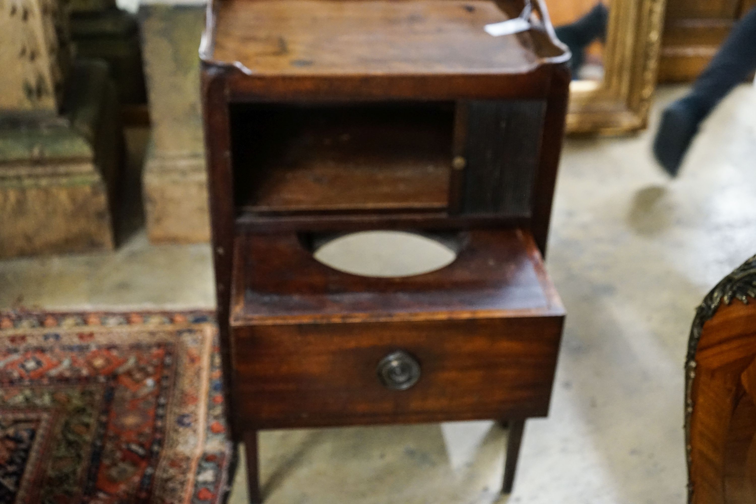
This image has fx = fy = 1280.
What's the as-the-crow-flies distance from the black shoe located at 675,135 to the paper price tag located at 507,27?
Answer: 2.7 ft.
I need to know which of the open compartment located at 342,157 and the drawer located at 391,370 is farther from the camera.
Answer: The open compartment.
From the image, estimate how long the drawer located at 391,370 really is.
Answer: 1.3 ft.
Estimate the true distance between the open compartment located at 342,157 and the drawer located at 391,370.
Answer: 1.3 ft.
